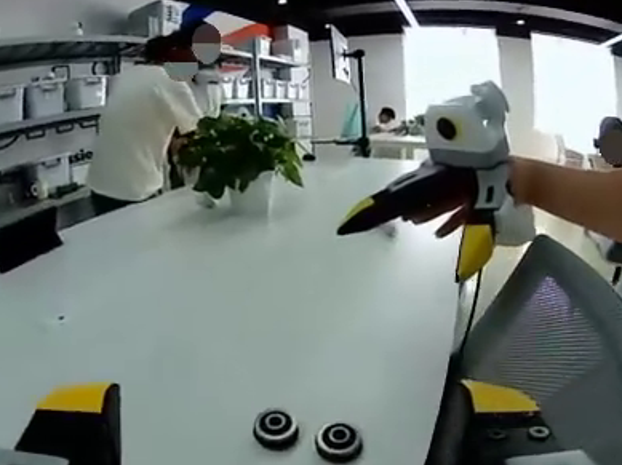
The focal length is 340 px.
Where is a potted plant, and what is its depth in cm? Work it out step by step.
Pixel: (235, 155)
Endpoints: (177, 158), (300, 170)
Span in the image = √((300 − 177)² + (170 − 158)²) = 124 px
Physical span ≈ 35.6 cm
Depth = focal length × physical span / span in the image = 340 × 35.6 / 124 = 97.6 cm
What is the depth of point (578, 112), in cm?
395.0
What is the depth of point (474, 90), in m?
0.270
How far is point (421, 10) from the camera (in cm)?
461.2
